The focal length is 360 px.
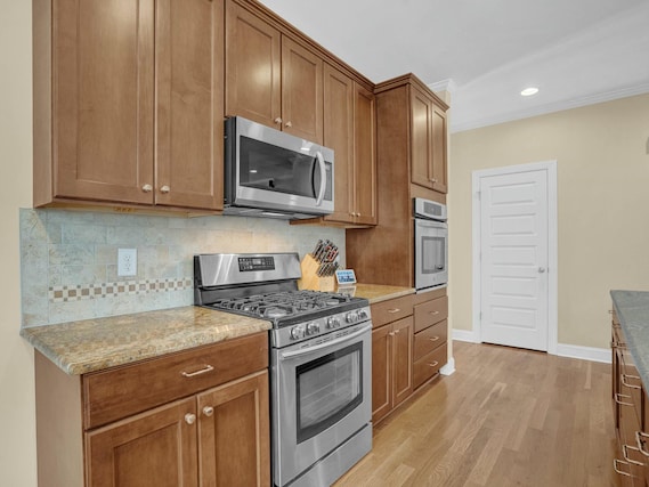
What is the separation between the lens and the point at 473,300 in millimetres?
4463

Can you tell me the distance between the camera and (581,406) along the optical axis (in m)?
2.72

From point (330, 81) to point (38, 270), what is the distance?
199 centimetres

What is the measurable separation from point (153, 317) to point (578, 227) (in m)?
4.15

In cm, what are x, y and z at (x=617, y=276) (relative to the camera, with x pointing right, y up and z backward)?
(295, -33, -363)

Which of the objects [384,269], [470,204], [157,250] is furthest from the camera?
[470,204]

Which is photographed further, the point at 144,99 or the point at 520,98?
the point at 520,98

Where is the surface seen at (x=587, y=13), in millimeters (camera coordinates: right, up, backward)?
(1703, 1490, -2335)

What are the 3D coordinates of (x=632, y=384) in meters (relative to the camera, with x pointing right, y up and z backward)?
(1.13, -0.52, -1.33)

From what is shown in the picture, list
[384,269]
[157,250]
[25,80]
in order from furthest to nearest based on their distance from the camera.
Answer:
[384,269] → [157,250] → [25,80]

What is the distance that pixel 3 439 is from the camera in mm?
1370

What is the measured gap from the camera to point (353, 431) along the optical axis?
1.98 metres

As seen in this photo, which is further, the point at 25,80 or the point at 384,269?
the point at 384,269

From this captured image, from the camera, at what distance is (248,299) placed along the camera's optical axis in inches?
81.7

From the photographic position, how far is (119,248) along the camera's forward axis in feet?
5.54

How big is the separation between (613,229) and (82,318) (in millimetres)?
4526

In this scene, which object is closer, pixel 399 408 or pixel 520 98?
pixel 399 408

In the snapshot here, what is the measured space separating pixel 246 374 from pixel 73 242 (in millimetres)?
950

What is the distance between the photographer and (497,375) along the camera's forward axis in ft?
11.0

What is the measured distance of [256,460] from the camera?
59.0 inches

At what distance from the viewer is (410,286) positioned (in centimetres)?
274

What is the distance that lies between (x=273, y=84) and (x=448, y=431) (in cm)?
242

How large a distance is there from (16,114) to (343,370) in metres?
1.87
